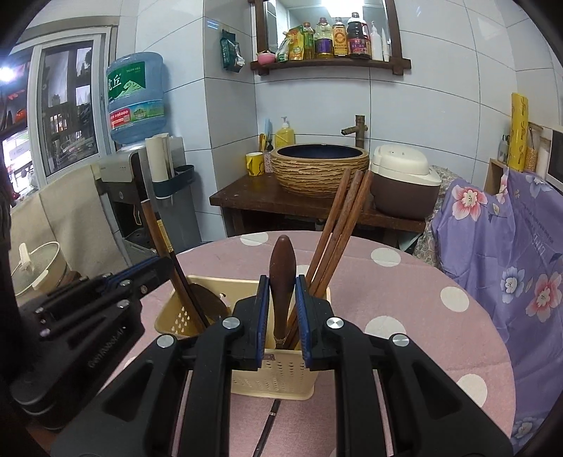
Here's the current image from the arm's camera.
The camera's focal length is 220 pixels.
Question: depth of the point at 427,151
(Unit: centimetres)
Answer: 84.1cm

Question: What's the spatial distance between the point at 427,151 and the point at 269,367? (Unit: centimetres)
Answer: 111.2cm

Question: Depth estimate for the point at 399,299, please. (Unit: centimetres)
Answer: 33.9cm

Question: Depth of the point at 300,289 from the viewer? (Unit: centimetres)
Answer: 10.9cm

